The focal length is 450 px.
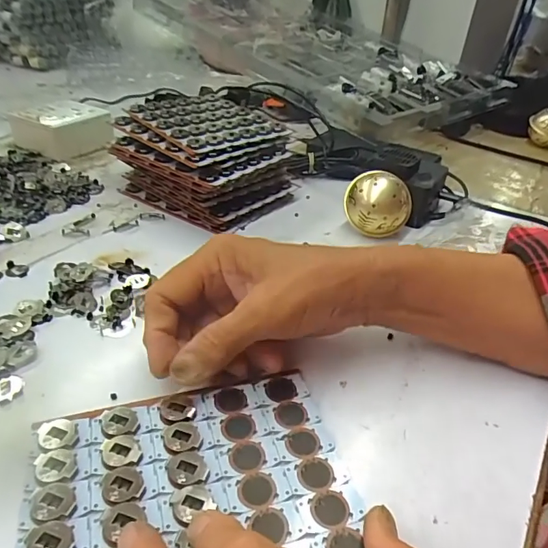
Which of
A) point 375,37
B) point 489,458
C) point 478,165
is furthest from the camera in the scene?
point 375,37

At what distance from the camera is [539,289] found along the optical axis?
0.267 m

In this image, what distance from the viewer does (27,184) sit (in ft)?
1.496

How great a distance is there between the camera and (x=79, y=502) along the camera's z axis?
207 millimetres

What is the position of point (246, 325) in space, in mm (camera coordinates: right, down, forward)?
(-14, 27, 237)

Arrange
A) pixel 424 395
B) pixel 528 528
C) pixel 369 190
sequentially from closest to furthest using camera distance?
pixel 528 528 < pixel 424 395 < pixel 369 190

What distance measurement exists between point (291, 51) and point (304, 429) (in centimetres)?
66.0

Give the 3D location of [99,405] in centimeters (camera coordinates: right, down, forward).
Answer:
(-9.7, 7.3, 25.3)

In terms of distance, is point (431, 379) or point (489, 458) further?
point (431, 379)

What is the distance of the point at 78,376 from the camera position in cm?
27.2

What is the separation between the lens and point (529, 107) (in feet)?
2.411

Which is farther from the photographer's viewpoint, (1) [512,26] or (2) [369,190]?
(1) [512,26]

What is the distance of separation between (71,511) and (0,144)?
0.507 metres

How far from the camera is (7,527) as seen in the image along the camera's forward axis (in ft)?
0.647

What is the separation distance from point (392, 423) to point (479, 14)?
3.200ft

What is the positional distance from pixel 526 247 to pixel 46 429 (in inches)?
11.76

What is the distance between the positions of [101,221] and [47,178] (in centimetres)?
10.5

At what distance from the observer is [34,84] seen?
76.9 cm

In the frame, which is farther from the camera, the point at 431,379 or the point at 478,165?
the point at 478,165

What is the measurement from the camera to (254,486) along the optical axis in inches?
8.60

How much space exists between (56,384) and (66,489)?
7.4 centimetres

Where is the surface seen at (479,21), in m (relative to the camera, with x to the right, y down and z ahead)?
(0.432, -0.531, 0.956)

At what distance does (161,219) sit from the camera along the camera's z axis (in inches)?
17.13
